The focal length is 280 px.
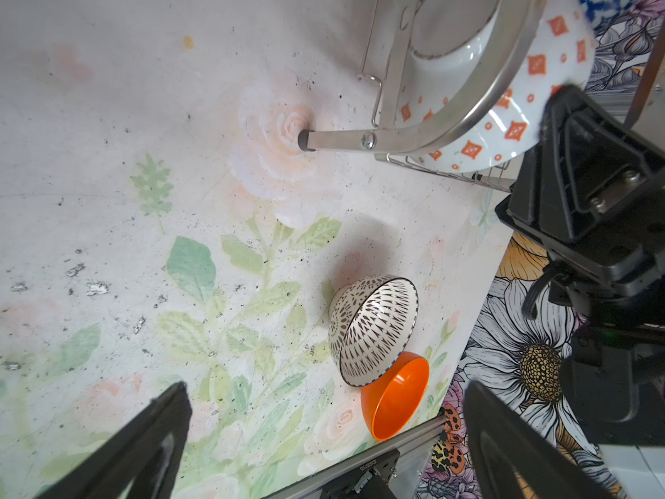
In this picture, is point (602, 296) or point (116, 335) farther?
point (602, 296)

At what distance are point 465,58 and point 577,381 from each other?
0.244 metres

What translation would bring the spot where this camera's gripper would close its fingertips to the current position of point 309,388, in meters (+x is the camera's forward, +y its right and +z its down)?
(0.241, -0.026, 0.105)

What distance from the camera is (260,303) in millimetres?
254

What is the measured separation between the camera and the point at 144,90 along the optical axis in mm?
156

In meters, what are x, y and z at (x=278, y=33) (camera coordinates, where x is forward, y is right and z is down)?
(0.191, -0.038, -0.142)

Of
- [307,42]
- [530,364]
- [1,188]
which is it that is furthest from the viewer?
[530,364]

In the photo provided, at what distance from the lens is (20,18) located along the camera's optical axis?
0.121m

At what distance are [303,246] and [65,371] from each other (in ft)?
0.599

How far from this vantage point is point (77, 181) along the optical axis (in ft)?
0.497

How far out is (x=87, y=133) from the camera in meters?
0.147

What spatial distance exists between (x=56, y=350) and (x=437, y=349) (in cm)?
53.8

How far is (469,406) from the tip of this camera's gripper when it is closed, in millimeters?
48

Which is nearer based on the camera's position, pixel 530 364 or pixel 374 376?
pixel 374 376

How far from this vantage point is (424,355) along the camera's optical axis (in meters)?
0.515

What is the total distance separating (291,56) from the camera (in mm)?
201

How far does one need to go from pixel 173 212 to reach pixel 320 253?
136 millimetres

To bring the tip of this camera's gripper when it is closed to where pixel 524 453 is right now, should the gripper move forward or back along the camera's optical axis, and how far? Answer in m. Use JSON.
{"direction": "back", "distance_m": 0.024}

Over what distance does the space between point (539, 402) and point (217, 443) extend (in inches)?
25.20

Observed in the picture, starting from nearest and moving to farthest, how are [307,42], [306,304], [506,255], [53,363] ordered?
[53,363] → [307,42] → [306,304] → [506,255]

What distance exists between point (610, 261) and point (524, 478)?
0.474ft

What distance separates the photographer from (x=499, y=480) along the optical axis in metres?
0.084

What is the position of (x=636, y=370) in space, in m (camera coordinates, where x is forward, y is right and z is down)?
(0.211, 0.221, 0.082)

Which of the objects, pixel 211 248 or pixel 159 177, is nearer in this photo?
pixel 159 177

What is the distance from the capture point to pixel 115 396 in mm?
201

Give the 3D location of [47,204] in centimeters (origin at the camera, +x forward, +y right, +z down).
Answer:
(14.7, -15.4, -2.3)

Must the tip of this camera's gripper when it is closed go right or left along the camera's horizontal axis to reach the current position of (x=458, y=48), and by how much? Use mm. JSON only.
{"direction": "right", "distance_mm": 63}
